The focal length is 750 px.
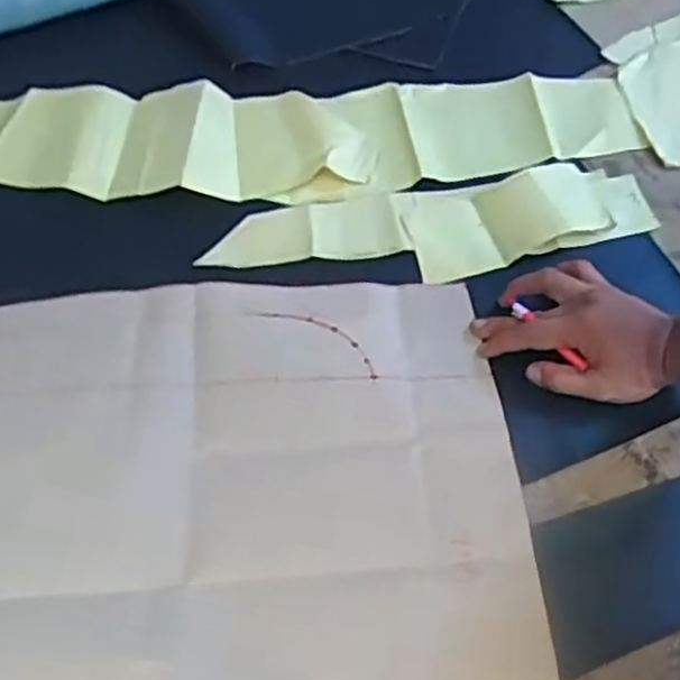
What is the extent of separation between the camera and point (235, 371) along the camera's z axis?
0.618 meters

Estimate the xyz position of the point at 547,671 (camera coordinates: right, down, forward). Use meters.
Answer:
(0.139, 0.222, 0.469)

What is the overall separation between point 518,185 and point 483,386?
0.718 ft

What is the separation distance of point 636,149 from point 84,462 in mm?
591

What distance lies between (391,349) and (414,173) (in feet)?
0.678

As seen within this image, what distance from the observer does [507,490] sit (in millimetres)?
551

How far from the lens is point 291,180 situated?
2.467ft

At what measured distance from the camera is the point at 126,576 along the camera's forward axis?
526 millimetres

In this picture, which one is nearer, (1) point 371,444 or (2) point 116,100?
(1) point 371,444

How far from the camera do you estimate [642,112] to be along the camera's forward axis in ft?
2.552

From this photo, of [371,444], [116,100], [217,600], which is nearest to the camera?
[217,600]

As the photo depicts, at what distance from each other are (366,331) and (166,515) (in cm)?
22.0

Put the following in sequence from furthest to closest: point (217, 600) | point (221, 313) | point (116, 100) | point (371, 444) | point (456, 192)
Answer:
point (116, 100) > point (456, 192) > point (221, 313) > point (371, 444) > point (217, 600)

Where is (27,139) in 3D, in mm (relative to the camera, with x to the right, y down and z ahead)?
(-301, -190, 797)

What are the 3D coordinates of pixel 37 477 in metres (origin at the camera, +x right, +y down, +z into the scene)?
(-0.223, 0.105, 0.573)

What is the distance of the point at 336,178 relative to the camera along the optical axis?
0.748 m

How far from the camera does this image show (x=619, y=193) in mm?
719

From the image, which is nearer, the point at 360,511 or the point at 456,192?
the point at 360,511

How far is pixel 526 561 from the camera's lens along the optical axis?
514mm

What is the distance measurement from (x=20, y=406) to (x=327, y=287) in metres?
0.264

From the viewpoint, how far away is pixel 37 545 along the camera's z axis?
0.543 meters

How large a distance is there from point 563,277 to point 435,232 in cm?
13.7

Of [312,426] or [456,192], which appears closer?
[312,426]
